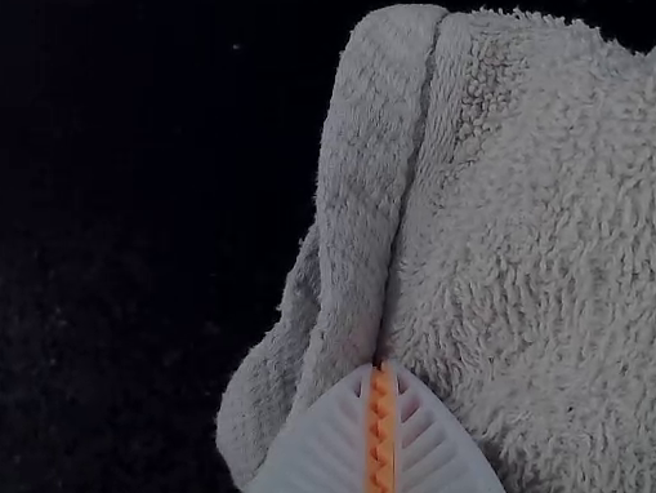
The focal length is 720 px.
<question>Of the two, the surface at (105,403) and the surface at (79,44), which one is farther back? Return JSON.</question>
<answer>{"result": "surface at (79,44)"}</answer>
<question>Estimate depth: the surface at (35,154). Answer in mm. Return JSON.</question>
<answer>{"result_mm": 216}</answer>
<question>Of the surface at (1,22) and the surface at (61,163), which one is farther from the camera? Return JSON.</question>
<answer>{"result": "surface at (1,22)"}</answer>
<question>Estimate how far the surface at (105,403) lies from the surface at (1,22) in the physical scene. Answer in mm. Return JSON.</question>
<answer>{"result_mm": 219}</answer>
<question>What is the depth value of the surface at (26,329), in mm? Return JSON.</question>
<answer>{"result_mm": 184}</answer>
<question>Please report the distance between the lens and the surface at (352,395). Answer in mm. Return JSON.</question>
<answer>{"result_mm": 120}</answer>
